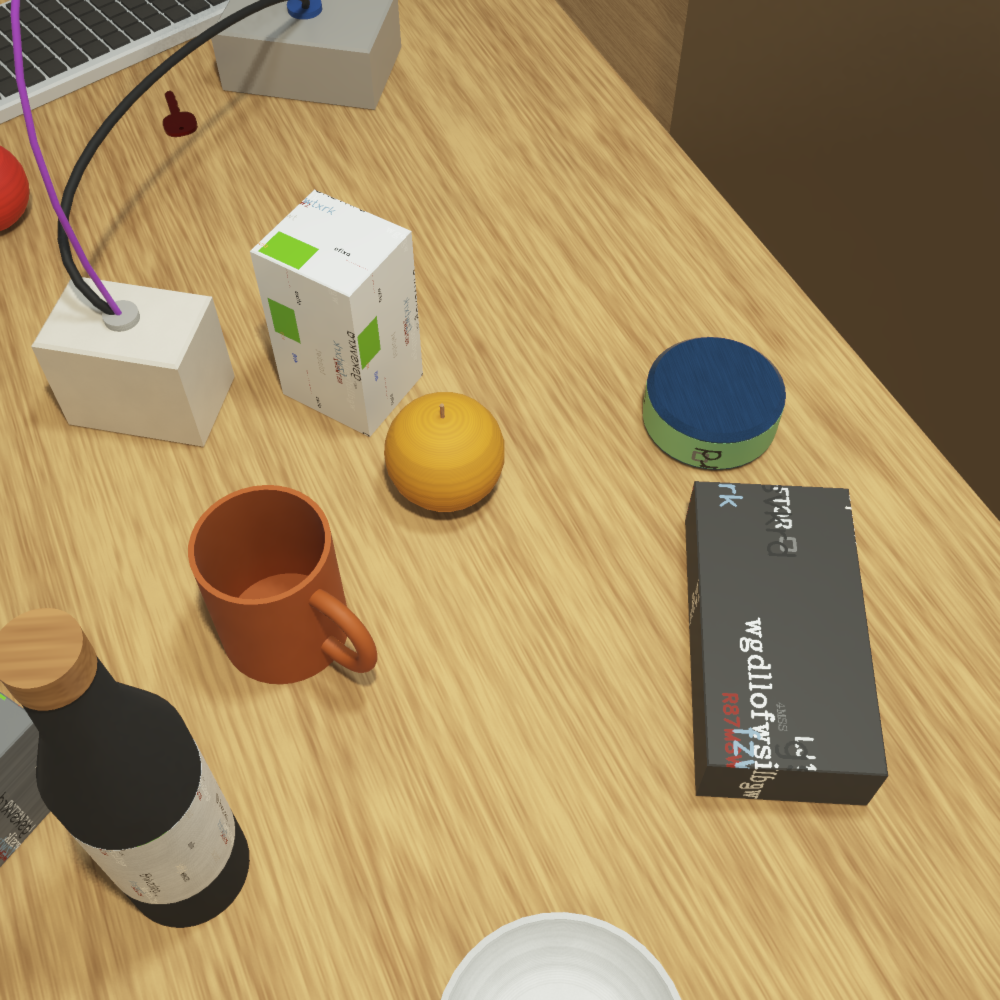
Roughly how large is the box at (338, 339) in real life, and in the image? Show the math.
Physical size ≈ 14.1 cm
Endpoints: (327, 195), (345, 424)
Size in the image = sqrt((345 - 327)^2 + (424 - 195)^2) = 230 px
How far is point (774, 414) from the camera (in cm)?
69.7
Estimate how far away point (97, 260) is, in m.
0.82
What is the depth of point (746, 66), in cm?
137.0
